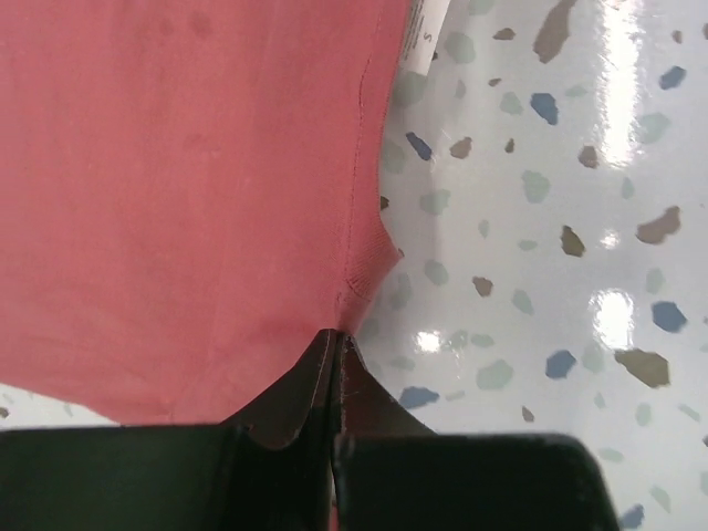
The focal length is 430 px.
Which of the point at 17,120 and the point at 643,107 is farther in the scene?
the point at 17,120

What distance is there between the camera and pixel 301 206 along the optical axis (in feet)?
0.707

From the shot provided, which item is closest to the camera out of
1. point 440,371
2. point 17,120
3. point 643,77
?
point 643,77

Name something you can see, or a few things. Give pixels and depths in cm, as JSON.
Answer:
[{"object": "red cloth", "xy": [165, 199], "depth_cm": 24.6}]

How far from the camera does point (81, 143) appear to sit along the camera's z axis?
255 mm

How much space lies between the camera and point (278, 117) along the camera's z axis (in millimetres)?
212

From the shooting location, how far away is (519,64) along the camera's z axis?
0.190 m

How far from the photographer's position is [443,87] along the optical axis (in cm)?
20.0

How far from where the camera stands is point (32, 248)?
10.89 inches

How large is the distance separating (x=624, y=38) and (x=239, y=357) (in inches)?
9.38

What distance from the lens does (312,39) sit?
0.202m

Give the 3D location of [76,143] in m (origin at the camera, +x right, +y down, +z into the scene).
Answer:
(-0.170, -0.075, 0.256)

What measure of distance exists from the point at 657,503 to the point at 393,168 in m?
0.209

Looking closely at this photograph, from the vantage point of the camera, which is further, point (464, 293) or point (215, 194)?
point (215, 194)

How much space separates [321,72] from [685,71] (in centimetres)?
15.5

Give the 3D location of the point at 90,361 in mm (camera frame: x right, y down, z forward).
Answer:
(-178, 61, 281)

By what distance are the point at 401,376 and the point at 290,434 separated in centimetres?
17.1

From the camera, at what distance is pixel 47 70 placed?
0.252m
